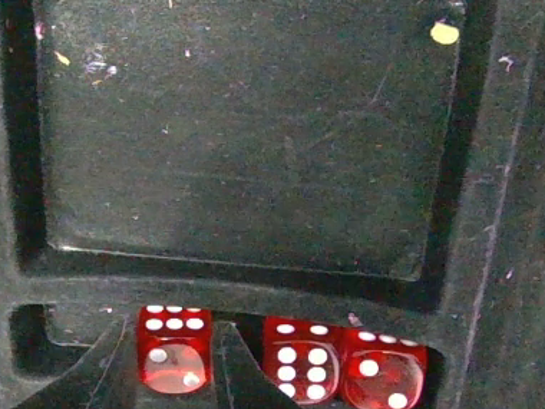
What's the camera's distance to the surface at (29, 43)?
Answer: Approximately 0.134 m.
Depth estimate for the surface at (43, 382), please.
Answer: It's roughly 0.146 m from the lens.
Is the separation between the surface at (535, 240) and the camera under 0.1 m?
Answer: no
